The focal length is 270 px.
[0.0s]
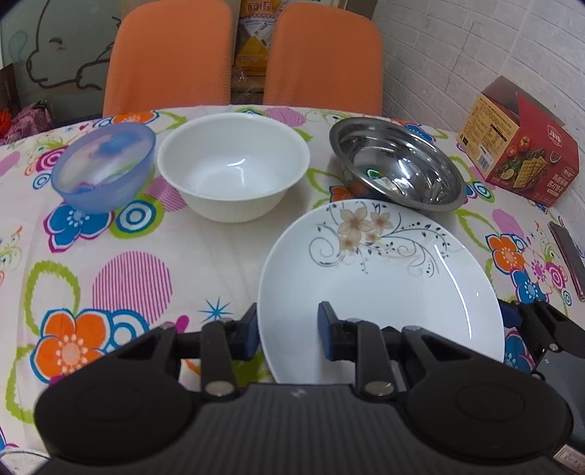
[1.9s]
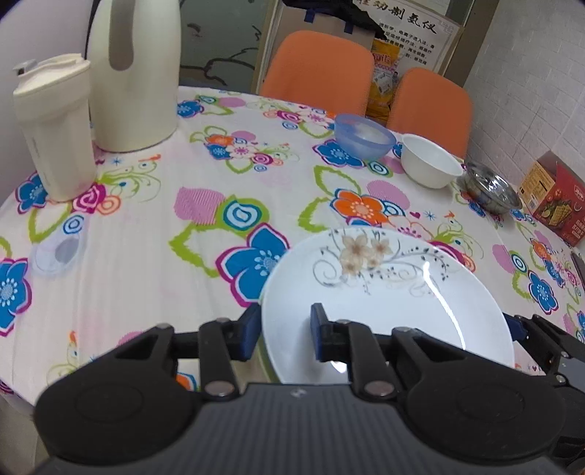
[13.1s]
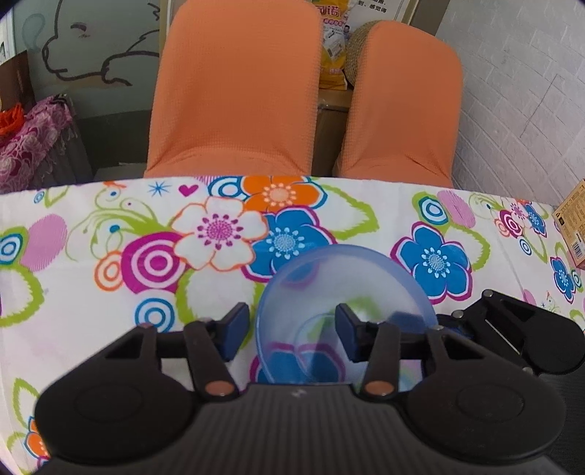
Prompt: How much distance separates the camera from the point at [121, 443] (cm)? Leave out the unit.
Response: 3.5

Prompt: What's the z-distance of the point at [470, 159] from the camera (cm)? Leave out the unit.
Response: 79.8

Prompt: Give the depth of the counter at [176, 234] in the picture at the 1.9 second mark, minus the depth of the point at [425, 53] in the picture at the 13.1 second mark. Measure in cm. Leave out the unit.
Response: -32.0

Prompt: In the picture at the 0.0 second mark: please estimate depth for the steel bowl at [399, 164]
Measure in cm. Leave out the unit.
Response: 27.3

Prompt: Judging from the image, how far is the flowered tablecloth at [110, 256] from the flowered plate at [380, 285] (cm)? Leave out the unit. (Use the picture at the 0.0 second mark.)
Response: 20.4

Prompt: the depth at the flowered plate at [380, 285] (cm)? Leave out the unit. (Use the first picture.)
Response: 19.4

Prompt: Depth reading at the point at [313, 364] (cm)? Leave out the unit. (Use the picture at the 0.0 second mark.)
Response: 14.3

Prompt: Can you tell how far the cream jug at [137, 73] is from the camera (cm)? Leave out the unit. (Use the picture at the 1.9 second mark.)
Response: 21.8

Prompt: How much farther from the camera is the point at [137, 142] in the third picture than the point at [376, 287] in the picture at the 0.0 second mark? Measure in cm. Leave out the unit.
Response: 87.0

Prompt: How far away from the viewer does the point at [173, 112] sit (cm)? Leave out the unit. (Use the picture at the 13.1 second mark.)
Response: 50.6

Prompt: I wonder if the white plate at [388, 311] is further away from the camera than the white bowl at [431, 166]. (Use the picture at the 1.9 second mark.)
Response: Nope.

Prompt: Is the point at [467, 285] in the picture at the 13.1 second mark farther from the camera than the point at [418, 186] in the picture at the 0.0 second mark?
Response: Nope.

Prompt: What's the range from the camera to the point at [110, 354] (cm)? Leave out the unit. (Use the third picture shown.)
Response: 6.4

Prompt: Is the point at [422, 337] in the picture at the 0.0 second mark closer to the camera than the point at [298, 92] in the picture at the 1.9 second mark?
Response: Yep.

